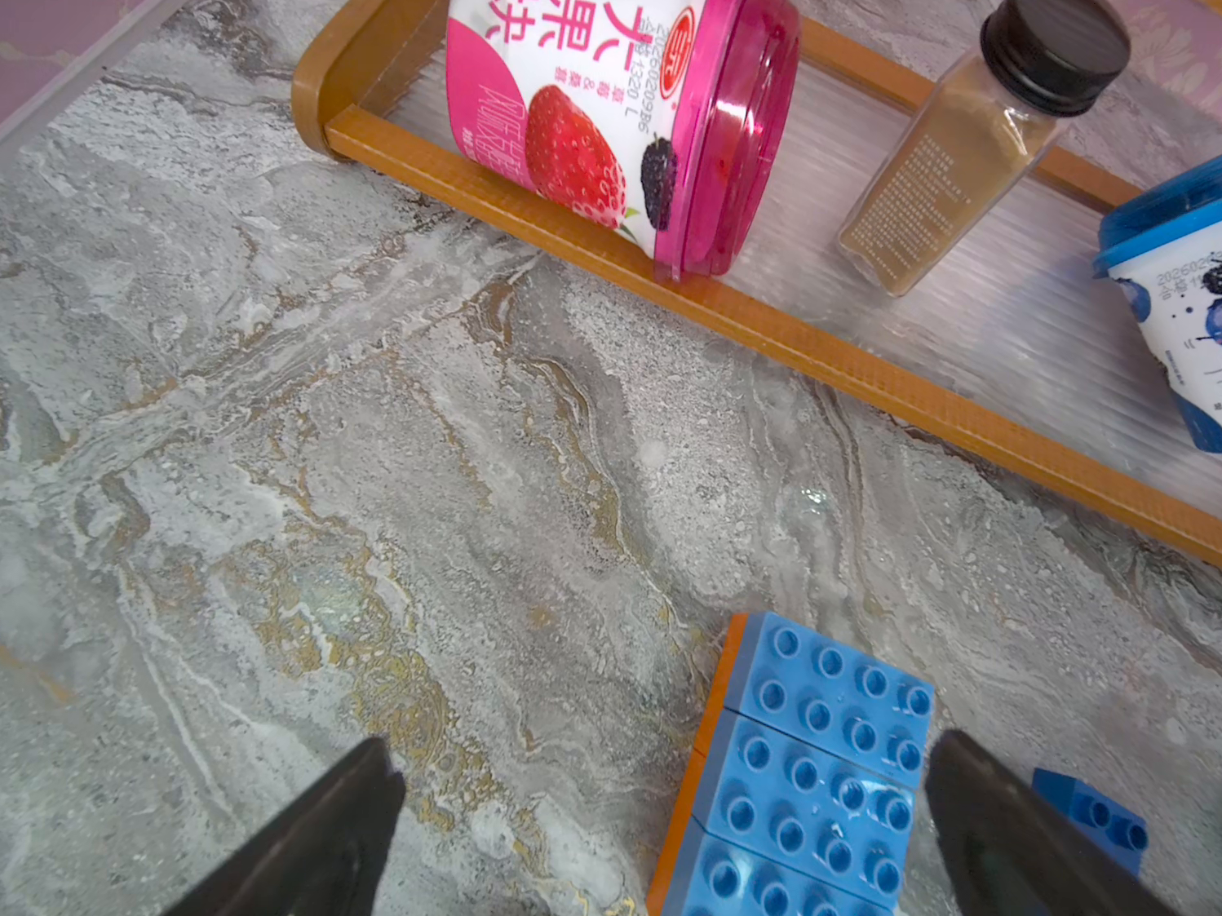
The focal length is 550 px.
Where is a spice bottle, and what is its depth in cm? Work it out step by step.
Position in the image: (1038, 71)
Edges: (932, 95), (1026, 170)
Apparent size = √((1026 − 932)² + (170 − 95)²) = 120 px
True size ≈ 4.0 cm
Distance = focal length × true size ÷ apparent size = 550 × 4.0 ÷ 120 = 18.3 cm
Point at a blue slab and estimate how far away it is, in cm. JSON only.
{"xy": [739, 900], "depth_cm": 15.5}
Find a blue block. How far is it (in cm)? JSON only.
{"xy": [810, 686], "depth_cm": 17.8}
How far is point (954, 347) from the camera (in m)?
0.275
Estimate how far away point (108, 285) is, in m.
0.209
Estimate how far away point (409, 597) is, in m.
0.198
